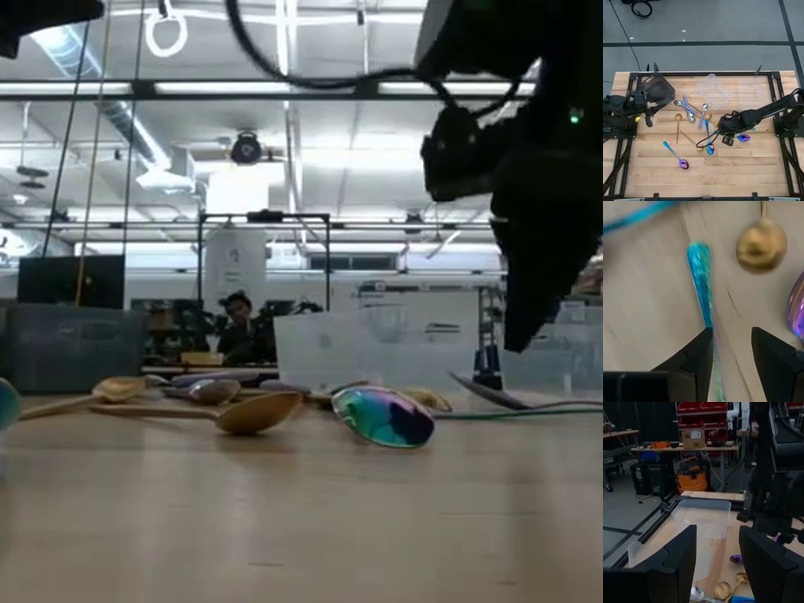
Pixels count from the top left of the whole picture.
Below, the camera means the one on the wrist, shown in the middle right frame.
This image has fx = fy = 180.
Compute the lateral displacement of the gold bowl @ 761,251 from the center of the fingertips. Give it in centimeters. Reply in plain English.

Measured sideways from the fingers, the position of the gold bowl @ 761,251 is 2.2 cm right.

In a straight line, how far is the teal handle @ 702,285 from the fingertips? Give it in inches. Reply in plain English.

The teal handle @ 702,285 sits 2.0 in from the gripper's fingertips.

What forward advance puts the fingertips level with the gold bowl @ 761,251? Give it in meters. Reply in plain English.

Depth-wise, along the approach, the gold bowl @ 761,251 lies in front of the fingers by 0.048 m.

